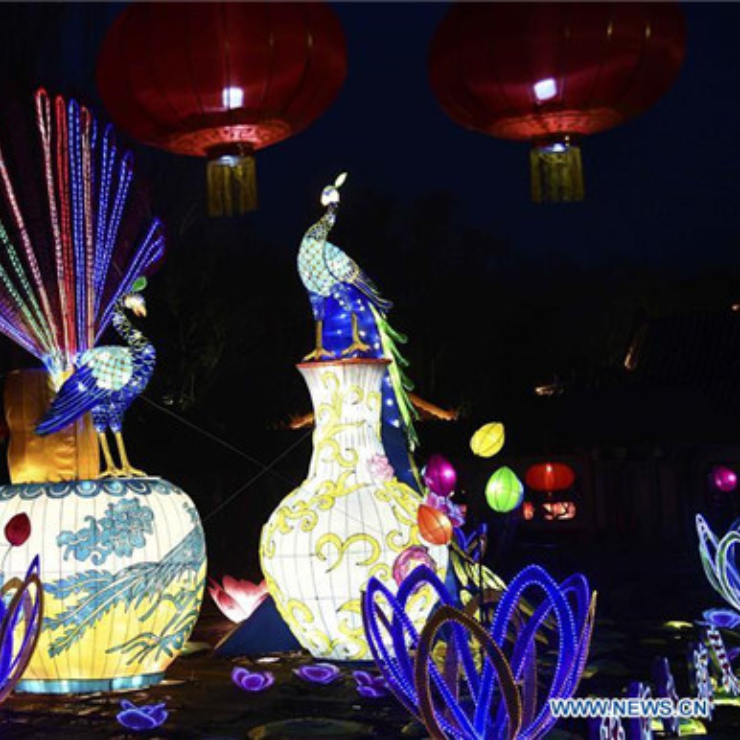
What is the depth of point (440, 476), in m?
6.879
